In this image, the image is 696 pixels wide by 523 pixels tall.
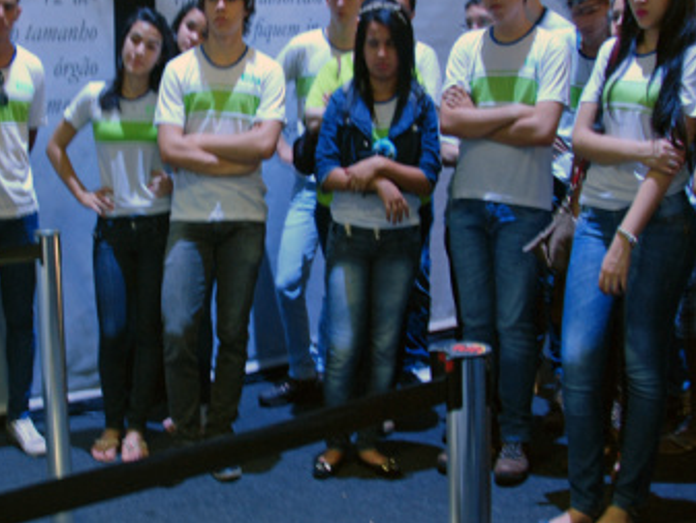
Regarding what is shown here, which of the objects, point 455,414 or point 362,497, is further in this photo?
point 362,497

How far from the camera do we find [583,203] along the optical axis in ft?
11.1

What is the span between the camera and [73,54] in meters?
4.45

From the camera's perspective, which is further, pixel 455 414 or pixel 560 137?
pixel 560 137

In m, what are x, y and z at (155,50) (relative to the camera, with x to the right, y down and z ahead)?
(-0.71, -0.77, 4.04)

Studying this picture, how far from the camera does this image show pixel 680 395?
173 inches

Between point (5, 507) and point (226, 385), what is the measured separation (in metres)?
2.58

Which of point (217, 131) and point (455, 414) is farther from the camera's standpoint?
point (217, 131)

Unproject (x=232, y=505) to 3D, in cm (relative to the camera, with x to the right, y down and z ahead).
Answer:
(-38, 80, 363)

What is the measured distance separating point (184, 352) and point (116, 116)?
3.07ft

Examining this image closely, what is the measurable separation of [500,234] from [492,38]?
0.65m

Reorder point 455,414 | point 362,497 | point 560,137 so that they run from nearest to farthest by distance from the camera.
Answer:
point 455,414, point 362,497, point 560,137

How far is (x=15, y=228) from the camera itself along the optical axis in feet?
13.3

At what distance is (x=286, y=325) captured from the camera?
4.82 meters

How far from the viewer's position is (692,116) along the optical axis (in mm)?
3217

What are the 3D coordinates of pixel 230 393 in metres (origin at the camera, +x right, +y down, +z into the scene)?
(-0.42, 0.47, 3.94)

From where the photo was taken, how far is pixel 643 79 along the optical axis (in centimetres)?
327

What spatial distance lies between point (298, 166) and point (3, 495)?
292cm

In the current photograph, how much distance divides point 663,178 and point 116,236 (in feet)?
6.40

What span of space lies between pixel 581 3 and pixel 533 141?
1085mm

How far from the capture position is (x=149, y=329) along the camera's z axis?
13.3 ft

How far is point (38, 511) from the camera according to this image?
140 centimetres

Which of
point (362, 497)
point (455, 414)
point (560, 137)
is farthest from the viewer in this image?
point (560, 137)
